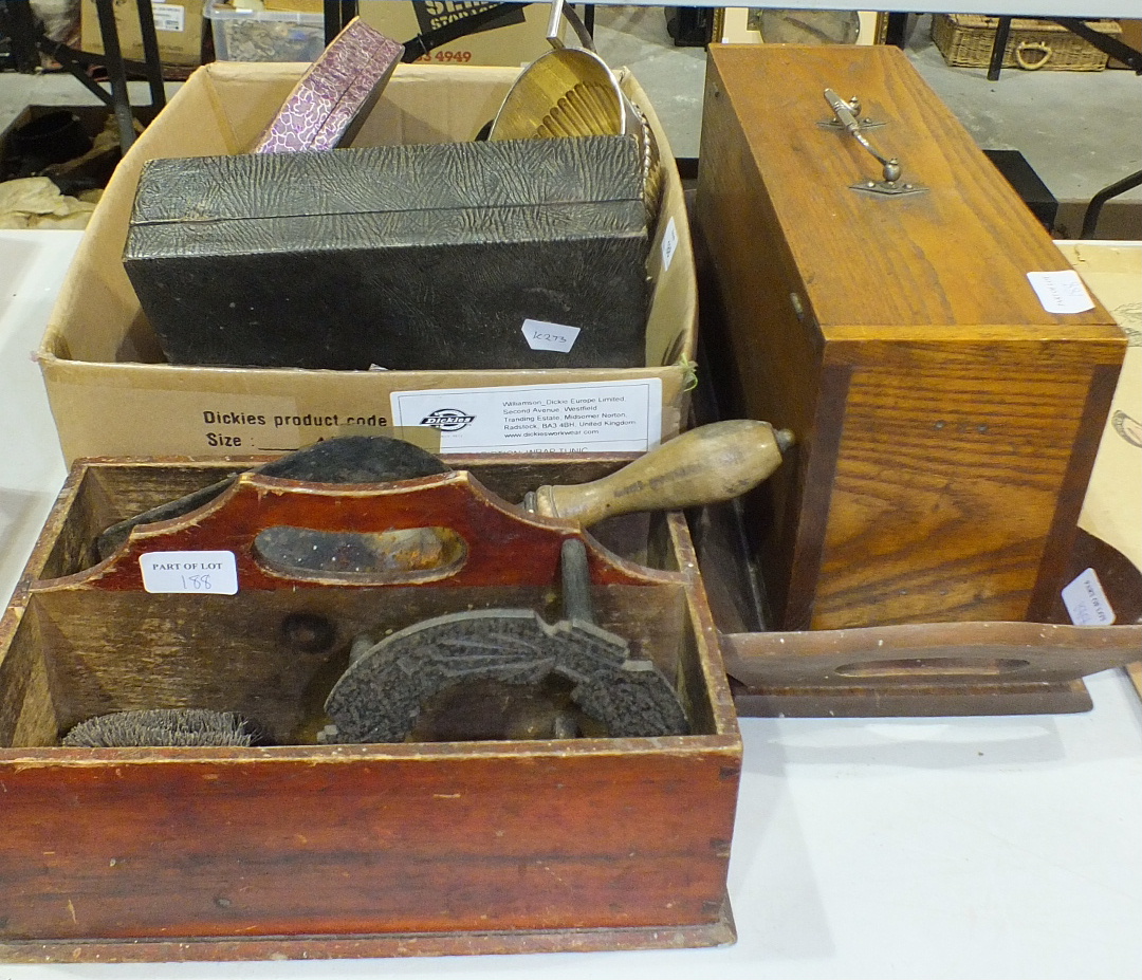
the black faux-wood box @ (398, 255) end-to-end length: 329 mm.
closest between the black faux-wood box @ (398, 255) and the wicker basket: The black faux-wood box.
